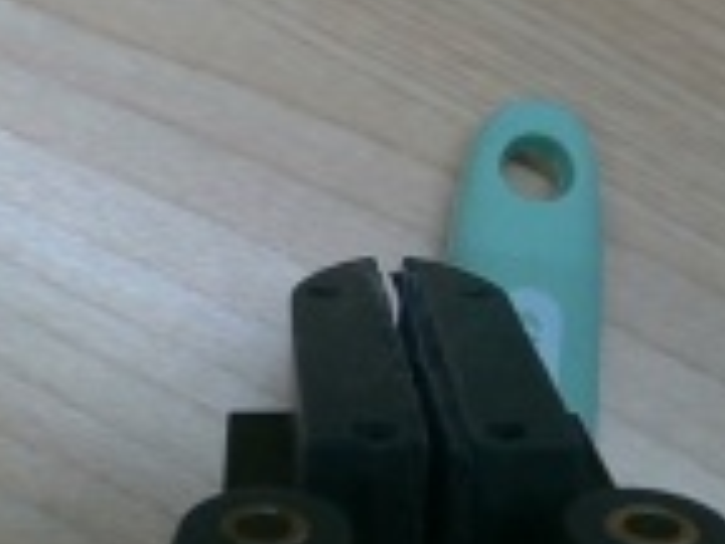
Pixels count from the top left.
Input: Let me know the depth of pixel column 576, row 541.
Output: Approximately 0.069 metres
Input: Along the viewing direction, how far away is pixel column 606, row 113?
Output: Approximately 0.128 metres
Input: pixel column 717, row 390 further than 0.08 metres from cam
(yes/no)
Output: Yes
Input: which of pixel column 329, row 153 and pixel column 556, row 465 does the camera see from farther away
Output: Pixel column 329, row 153
Input: From the camera, how far is pixel column 505, row 224?
Output: Approximately 0.108 metres
Input: What is the depth value of pixel column 2, row 224?
Output: Approximately 0.118 metres
Input: Calculate the distance from pixel column 576, row 541 to pixel column 606, row 113.
Output: Approximately 0.070 metres
